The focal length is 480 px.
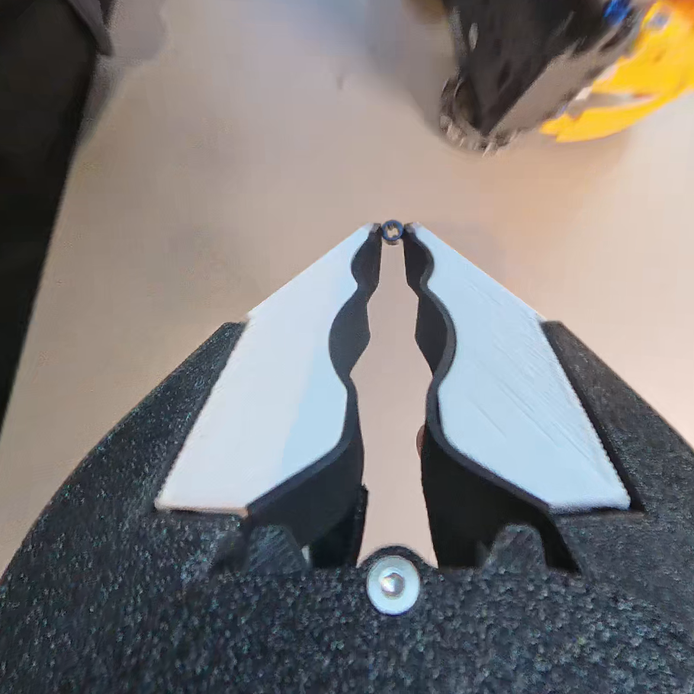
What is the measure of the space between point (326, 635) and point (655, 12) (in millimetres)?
148

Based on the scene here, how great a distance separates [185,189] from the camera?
20.4 cm

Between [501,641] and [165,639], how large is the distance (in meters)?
0.033

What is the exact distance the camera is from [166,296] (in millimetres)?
205

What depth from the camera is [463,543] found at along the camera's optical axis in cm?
20.2

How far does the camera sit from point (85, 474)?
75 mm

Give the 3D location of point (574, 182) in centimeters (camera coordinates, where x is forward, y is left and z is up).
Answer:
(20.0, -10.6, 7.7)

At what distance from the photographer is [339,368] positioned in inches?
3.41

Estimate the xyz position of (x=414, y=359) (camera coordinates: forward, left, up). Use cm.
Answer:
(20.3, -3.0, -0.3)

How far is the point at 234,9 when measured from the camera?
202 millimetres

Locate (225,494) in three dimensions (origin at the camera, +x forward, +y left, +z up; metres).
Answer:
(0.070, 0.016, -0.019)

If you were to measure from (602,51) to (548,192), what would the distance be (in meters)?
0.095

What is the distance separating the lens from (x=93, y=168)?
20.4cm

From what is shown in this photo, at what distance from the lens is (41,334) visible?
206 mm

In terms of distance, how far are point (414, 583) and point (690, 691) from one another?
27 millimetres

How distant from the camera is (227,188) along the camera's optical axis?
204 mm

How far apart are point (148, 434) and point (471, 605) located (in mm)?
52

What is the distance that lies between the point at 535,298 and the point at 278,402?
0.511 ft
